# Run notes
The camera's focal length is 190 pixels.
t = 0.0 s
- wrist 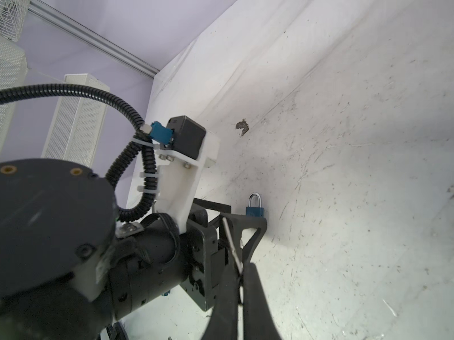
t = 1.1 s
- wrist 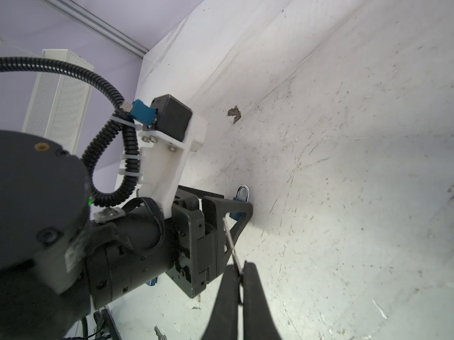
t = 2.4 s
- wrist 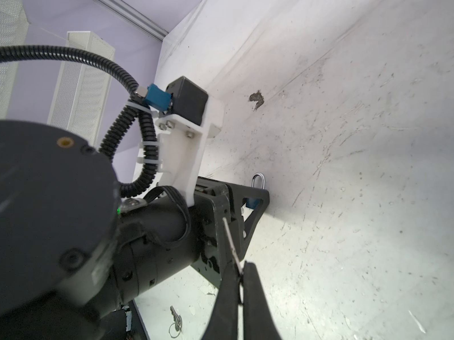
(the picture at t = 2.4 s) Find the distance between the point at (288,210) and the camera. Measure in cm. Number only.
20.1
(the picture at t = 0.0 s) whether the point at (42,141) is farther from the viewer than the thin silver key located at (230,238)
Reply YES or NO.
YES.
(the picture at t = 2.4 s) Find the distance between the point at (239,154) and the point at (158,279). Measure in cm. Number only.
17.9
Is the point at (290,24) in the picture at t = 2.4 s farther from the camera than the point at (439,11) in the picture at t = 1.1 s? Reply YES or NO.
YES.
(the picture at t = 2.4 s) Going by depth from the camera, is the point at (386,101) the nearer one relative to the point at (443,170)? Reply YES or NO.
NO.
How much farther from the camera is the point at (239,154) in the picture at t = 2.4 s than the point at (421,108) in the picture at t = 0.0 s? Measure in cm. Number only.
13.2
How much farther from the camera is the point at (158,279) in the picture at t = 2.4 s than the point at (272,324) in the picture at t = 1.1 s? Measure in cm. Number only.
7.3
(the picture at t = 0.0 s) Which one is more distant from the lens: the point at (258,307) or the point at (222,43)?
point at (222,43)
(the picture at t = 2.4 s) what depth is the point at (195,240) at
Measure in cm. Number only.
14.9
